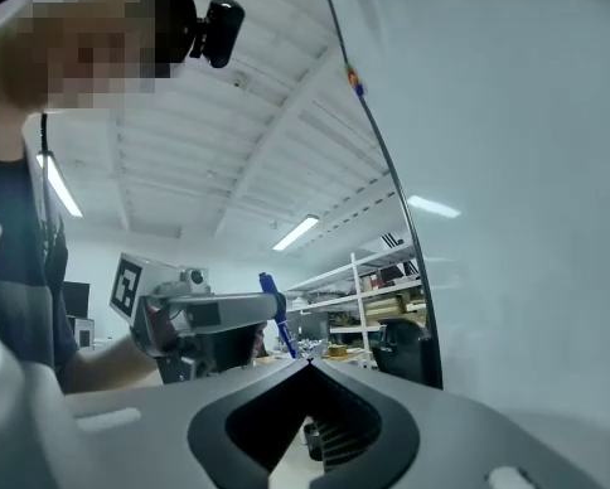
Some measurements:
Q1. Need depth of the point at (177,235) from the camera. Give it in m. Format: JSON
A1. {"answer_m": 2.985}

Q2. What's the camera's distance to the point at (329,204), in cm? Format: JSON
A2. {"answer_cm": 290.6}

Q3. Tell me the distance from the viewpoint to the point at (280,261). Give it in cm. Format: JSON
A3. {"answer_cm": 387.2}

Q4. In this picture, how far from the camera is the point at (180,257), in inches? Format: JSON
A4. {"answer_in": 107.7}

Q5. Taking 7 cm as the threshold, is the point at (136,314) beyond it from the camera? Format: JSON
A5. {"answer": true}

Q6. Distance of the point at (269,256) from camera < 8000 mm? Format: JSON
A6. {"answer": true}

